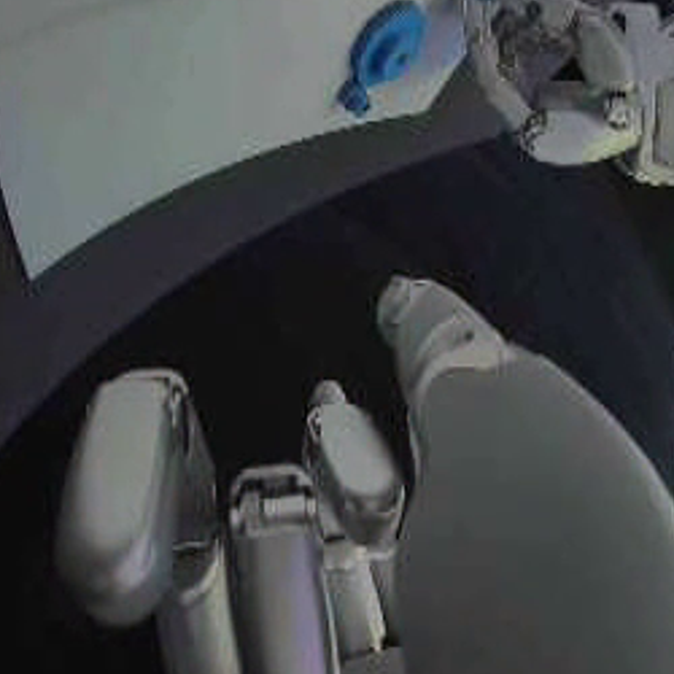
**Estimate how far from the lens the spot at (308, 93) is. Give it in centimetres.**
24.8cm.

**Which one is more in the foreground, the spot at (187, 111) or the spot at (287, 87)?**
The spot at (187, 111).

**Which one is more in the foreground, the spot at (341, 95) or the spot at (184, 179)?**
The spot at (184, 179).

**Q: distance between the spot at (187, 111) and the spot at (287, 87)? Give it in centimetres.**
7.0cm.

